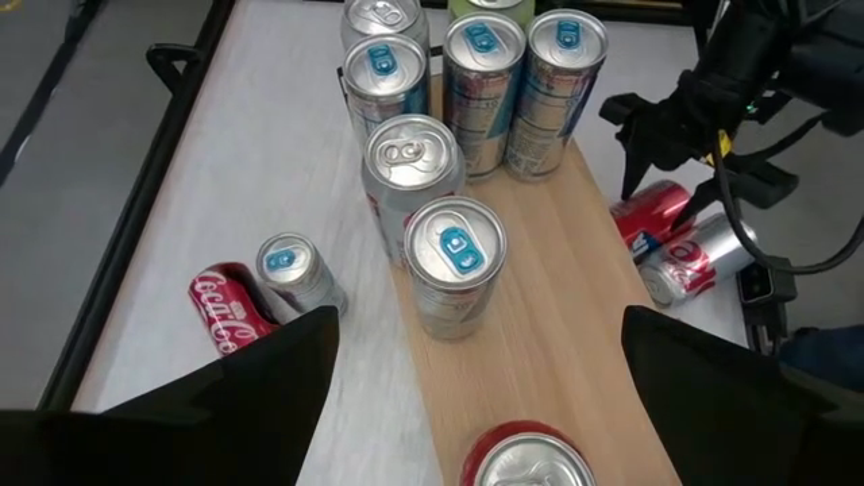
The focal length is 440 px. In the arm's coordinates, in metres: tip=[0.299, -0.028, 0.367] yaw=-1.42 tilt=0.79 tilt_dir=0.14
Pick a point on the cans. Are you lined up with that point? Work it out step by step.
Cans: at (454, 257)
Spot straight below the gripper: (447, 408)
Offset right in the image ≈ 0.000 m
Offset up in the image ≈ 0.060 m
Image right, in the arm's axes = (cos(yaw), sin(yaw)) = (cos(-1.42), sin(-1.42)) = (0.150, -0.989)
Image up, in the arm's axes = (-sin(yaw), cos(yaw)) = (0.989, 0.150)
Move = offset right × image right + offset up × image up = 0.000 × (0.150, -0.989) + 0.060 × (0.989, 0.150) = (0.059, 0.009) m
Target = tip + move = (0.299, -0.028) + (0.059, 0.009) = (0.358, -0.019) m
Length of the move = √(0.059² + 0.009²) = 0.060 m
Lined up (within 0.02 m)? 0.060 ≥ 0.02, so no
